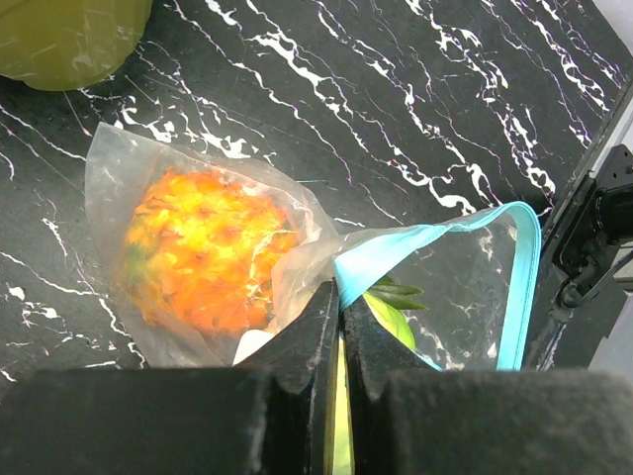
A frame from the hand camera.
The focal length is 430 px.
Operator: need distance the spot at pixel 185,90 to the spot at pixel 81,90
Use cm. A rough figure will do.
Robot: ~7 centimeters
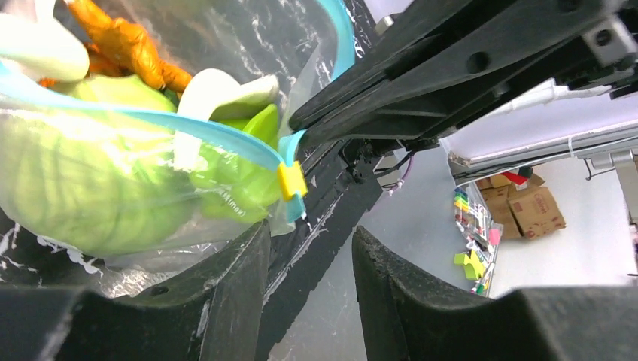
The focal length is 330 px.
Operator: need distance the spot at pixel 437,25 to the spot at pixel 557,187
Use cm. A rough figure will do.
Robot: ~340 centimeters
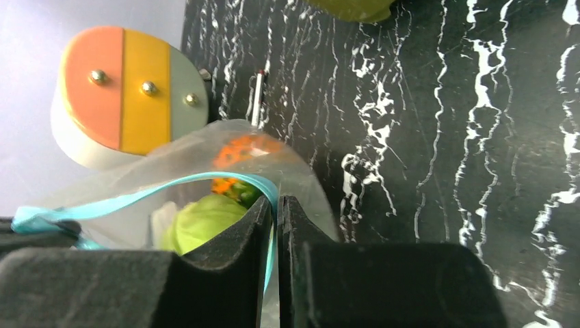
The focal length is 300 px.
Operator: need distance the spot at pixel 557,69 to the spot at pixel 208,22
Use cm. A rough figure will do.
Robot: ~63 centimeters
